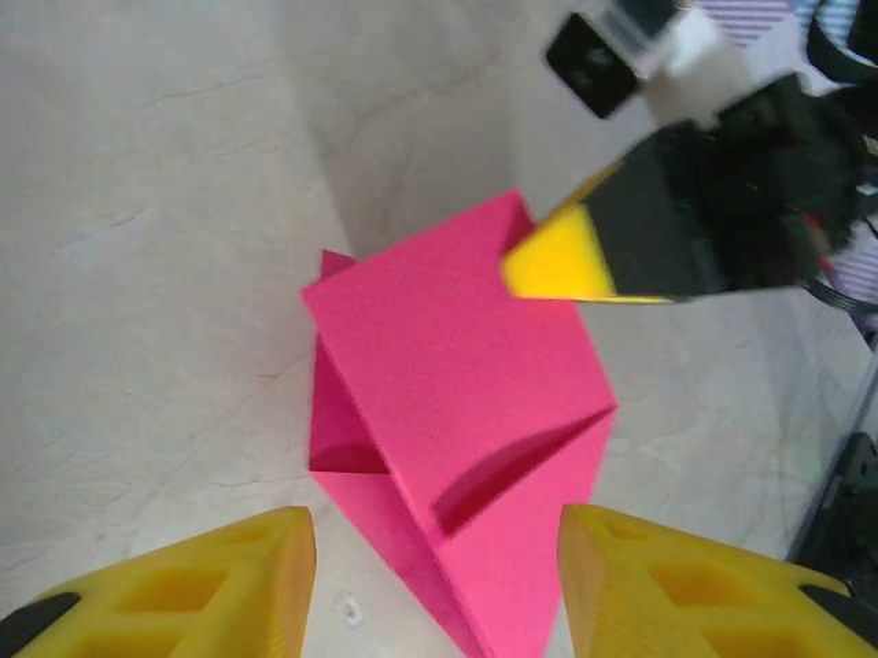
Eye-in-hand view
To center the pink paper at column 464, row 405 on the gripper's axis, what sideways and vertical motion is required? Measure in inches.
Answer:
The in-plane displacement from the gripper axis to the pink paper at column 464, row 405 amounts to 0.4 in to the right and 1.4 in down.
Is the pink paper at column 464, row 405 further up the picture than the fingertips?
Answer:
Yes.
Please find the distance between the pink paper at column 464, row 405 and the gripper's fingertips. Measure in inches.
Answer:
Right now, the pink paper at column 464, row 405 is 4.0 in from the gripper tips.
